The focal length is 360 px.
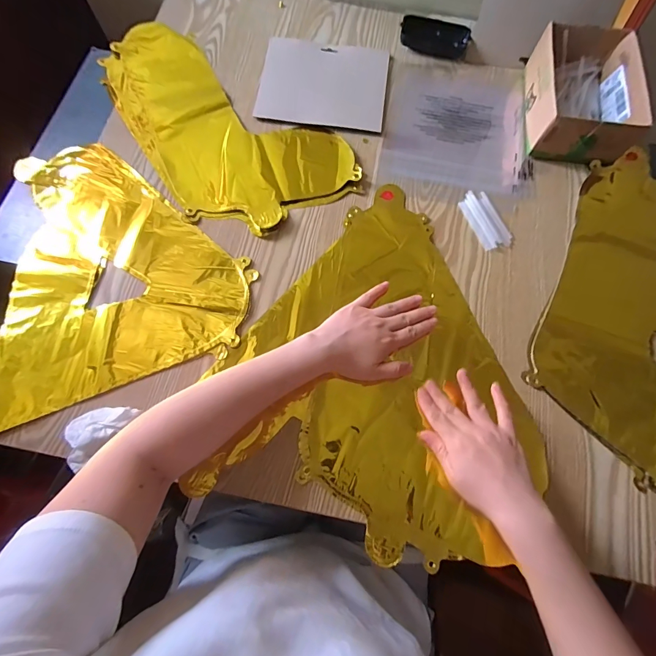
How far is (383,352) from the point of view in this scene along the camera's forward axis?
1.357 ft

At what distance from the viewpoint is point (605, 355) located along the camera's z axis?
1.454 feet

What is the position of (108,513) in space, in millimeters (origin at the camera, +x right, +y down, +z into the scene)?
(-167, 141, 275)

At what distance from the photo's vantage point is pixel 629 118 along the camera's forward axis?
19.70 inches

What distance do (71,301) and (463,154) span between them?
576 millimetres

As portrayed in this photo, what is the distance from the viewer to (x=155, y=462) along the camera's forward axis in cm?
30.9

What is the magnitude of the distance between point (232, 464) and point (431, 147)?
518 millimetres

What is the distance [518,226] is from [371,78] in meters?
0.337

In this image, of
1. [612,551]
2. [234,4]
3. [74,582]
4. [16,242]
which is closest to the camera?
[74,582]

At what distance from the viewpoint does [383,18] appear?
634 millimetres

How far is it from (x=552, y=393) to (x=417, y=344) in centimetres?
16.7

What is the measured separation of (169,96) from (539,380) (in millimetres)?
676

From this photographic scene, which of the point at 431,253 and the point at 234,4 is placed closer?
the point at 431,253

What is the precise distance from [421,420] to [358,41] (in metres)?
0.631

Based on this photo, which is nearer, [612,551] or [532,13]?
[612,551]

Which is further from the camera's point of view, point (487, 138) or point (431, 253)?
point (487, 138)

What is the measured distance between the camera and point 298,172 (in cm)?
51.6

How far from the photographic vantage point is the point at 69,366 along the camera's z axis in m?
0.426

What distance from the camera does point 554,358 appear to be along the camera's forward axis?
435 mm

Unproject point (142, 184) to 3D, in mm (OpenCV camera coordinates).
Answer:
(-263, -203, 512)

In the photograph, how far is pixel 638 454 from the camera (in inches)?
15.92

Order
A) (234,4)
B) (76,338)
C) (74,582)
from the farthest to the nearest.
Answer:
(234,4), (76,338), (74,582)

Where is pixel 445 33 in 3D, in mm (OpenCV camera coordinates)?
(195, -489, 600)
